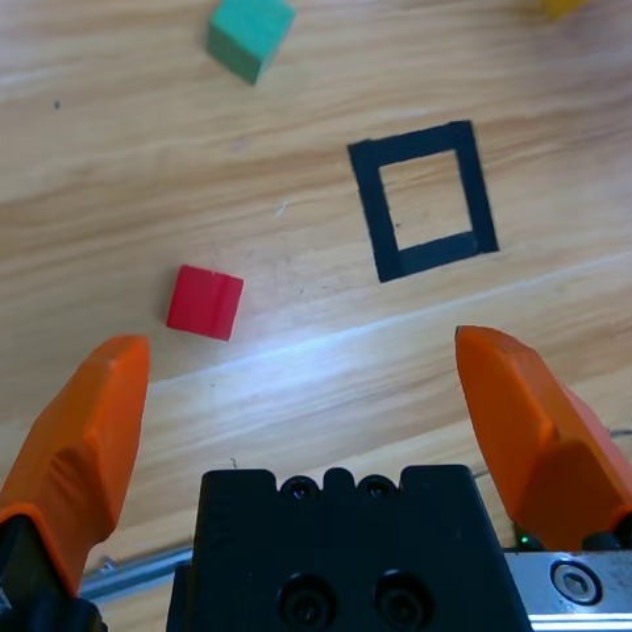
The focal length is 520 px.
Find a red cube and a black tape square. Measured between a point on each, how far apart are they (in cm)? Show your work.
Red cube: at (207, 296), depth ≈ 32.0 cm
Black tape square: at (454, 137), depth ≈ 39.0 cm
Gap in the image plane ≈ 21.7 cm
Depth gap = 39.0 - 32.0 = 7.0 cm
Distance = √(gap in the image plane² + depth gap²) = √(21.7² + 7.0²) = 22.8 cm
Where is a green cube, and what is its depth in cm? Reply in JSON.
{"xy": [248, 29], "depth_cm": 31.9}
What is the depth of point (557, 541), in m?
0.10
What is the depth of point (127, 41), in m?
0.35
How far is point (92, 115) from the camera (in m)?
0.34
